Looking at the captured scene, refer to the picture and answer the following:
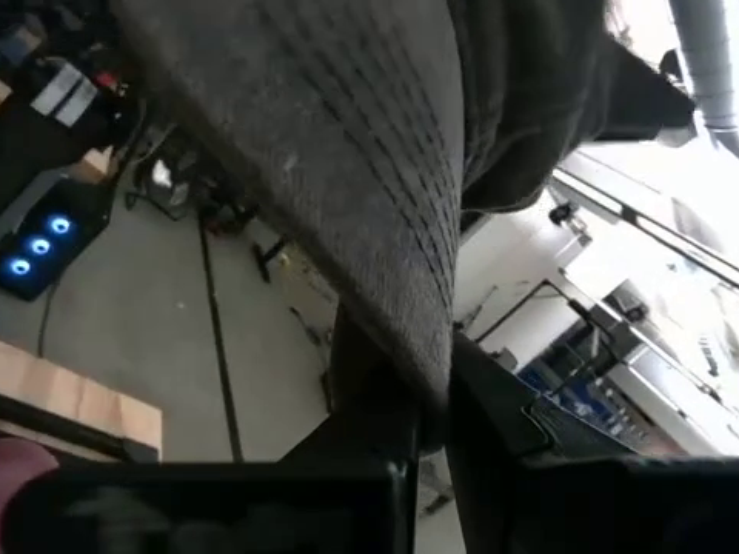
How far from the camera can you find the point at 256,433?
104.49 inches

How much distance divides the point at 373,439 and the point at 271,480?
2.9cm

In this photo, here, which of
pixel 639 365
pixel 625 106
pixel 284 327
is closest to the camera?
pixel 625 106

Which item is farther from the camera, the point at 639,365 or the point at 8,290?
the point at 639,365

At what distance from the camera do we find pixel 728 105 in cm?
198.6

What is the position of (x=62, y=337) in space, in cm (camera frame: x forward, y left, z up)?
(211.2, 126.9, -25.1)

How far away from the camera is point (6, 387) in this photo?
65.6cm

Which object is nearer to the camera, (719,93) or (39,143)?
(39,143)

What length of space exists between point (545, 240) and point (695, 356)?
1762 mm

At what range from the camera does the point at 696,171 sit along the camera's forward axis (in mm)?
2531

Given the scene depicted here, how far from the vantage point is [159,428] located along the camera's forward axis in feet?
2.676

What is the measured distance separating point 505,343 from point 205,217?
285.8 centimetres

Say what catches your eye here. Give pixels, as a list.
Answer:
- grey hat (402, 277)
- grey cloth (361, 170)

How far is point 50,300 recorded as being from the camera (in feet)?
7.314

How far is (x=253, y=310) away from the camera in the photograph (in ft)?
12.443

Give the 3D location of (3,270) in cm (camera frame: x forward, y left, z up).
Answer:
(197.3, 141.0, 2.7)

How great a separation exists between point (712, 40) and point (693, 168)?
898mm

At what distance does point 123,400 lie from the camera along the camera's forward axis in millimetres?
809
